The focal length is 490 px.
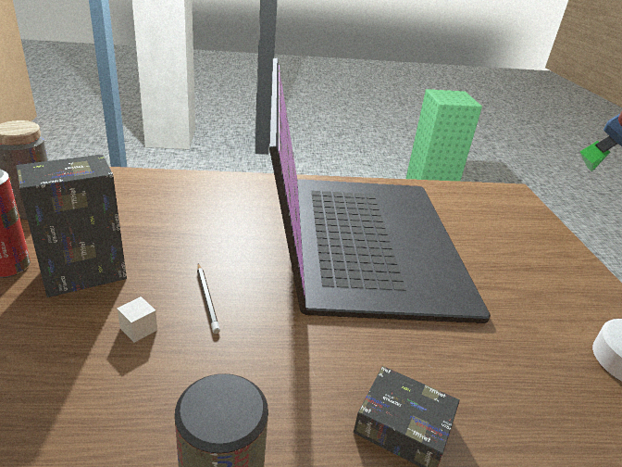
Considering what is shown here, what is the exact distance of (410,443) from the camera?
451 millimetres

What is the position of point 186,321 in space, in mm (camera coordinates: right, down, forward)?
(-149, 105, 584)

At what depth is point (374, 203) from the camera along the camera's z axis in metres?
0.85

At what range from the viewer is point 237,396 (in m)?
0.35

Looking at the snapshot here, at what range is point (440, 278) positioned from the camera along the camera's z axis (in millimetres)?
688

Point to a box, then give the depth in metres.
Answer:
[406, 418], 0.465 metres

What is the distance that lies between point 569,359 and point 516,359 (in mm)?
66

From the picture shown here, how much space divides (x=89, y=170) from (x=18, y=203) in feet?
0.76

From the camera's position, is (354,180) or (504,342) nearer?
(504,342)

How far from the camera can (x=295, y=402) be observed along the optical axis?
1.652 ft

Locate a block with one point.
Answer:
[137, 319]

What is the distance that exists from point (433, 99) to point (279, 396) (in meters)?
2.16

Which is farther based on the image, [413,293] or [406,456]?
[413,293]

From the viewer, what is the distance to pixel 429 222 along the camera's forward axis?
0.81 meters

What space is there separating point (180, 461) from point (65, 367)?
0.23 meters

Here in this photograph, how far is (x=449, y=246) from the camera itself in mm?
761

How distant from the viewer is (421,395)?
1.606ft

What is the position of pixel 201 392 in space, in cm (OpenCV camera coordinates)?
(-7.9, 11.5, 35.4)

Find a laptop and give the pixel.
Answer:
(366,244)

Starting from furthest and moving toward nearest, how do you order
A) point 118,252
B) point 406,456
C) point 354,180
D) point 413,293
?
point 354,180
point 413,293
point 118,252
point 406,456
